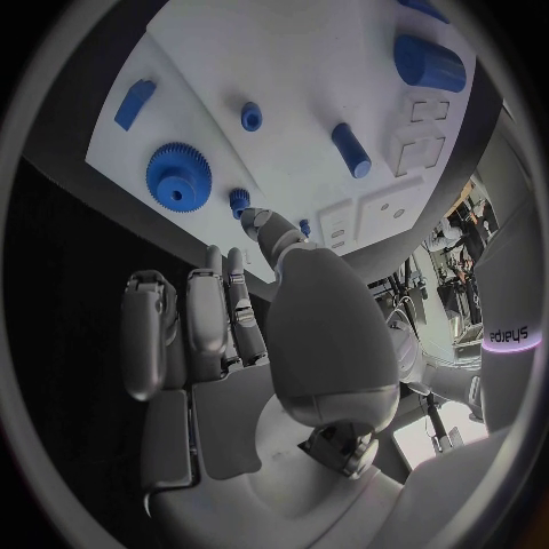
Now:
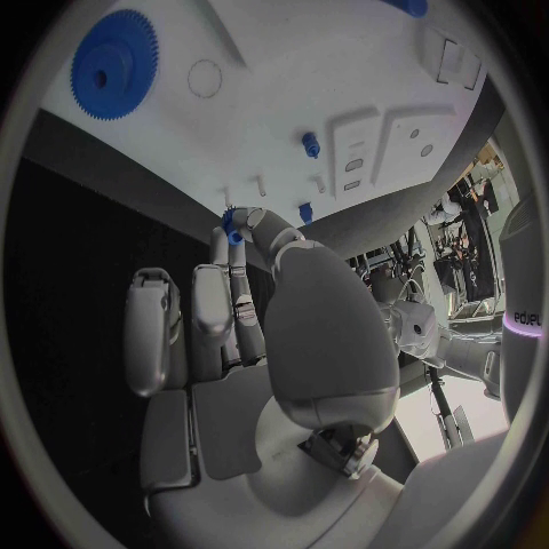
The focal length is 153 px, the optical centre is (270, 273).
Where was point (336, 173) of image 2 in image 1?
[325, 240]
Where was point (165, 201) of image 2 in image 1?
[202, 255]
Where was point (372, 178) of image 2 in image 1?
[354, 238]
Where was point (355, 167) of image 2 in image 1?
[338, 234]
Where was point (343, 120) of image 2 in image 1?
[326, 211]
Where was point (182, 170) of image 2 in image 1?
[218, 241]
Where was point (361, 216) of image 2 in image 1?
[352, 261]
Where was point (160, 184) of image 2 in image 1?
[201, 246]
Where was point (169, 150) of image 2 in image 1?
[212, 230]
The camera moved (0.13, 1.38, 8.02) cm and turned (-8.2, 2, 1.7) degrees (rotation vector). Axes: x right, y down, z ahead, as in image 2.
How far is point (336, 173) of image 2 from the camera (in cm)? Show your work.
Same point in image 1: (325, 240)
Lens distortion: too large to triangulate
Depth ≈ 15.9 cm
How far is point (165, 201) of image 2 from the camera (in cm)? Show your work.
Same point in image 1: (202, 255)
Lens distortion: too large to triangulate
Depth ≈ 14.7 cm
